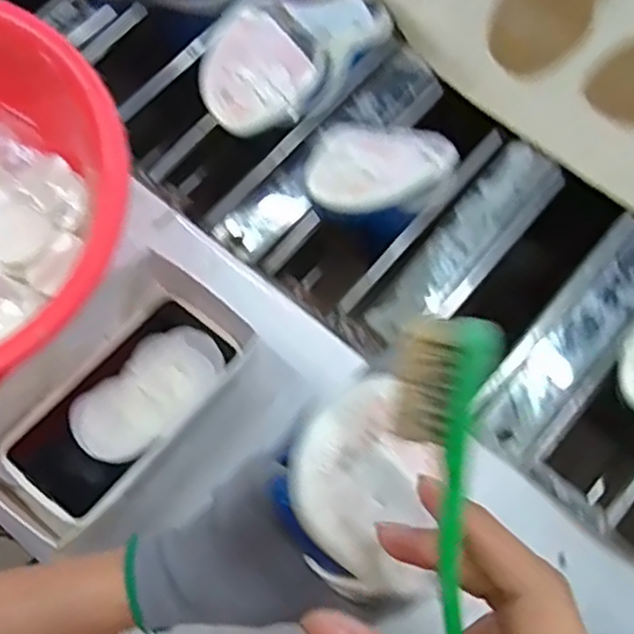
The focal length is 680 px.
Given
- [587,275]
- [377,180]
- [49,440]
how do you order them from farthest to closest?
1. [587,275]
2. [377,180]
3. [49,440]

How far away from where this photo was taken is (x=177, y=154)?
613 millimetres

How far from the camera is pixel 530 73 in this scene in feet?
2.198

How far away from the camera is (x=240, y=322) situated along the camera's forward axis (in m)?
0.443

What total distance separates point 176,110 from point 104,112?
0.240m

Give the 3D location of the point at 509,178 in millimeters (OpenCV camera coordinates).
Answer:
(158, -111, 620)

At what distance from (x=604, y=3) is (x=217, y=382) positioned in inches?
20.74

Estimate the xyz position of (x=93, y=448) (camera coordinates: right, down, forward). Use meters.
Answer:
(-0.146, 0.086, 0.417)

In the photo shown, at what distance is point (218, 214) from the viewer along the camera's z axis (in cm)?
57.4

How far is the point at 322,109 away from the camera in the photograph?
2.070 feet

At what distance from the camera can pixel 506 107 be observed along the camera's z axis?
649mm

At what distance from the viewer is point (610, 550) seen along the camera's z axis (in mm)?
443

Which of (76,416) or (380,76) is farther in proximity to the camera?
(380,76)

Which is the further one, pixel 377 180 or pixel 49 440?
pixel 377 180

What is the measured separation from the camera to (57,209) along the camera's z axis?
496 millimetres

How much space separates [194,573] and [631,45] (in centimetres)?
61.6

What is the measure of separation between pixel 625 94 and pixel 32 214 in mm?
517

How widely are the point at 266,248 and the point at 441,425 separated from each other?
16.30 inches

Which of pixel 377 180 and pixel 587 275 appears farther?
pixel 587 275

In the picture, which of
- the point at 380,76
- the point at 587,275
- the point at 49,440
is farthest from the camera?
the point at 380,76

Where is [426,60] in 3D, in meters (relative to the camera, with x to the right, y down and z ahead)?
(0.092, -0.223, 0.663)

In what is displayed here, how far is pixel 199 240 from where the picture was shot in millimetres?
522

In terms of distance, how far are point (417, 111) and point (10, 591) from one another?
0.524m
